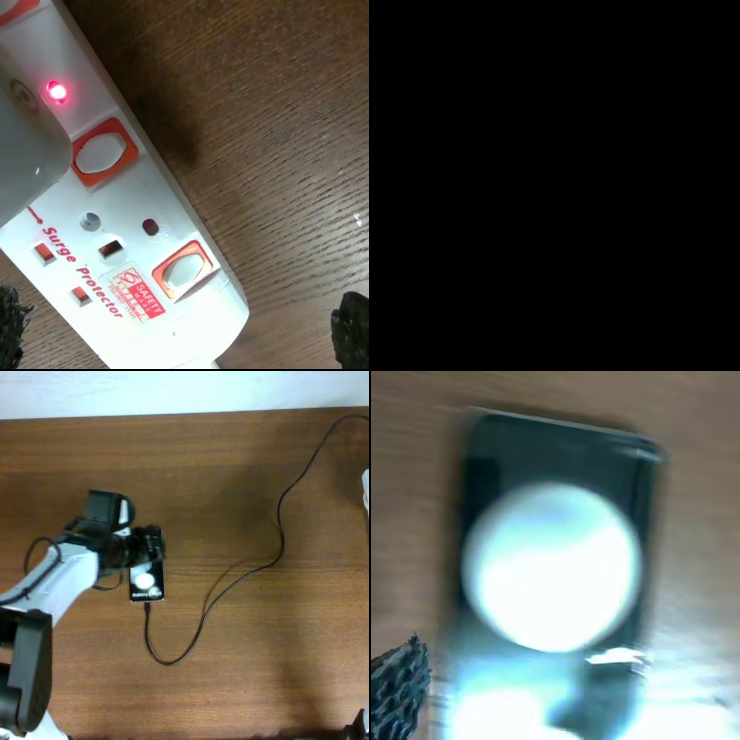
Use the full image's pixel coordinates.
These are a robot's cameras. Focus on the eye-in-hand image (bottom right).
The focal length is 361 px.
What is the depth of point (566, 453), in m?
0.12
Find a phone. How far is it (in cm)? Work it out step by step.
Pixel: (557, 450)
Edges: (457, 572), (647, 586)
Size in the image = √((647 - 457)² + (586 - 572)²) = 191 px
Actual size ≈ 6.7 cm
Distance = focal length × actual size / size in the image = 361 × 6.7 / 191 = 12.7 cm
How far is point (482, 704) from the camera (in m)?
0.12
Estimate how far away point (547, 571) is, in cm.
11.8
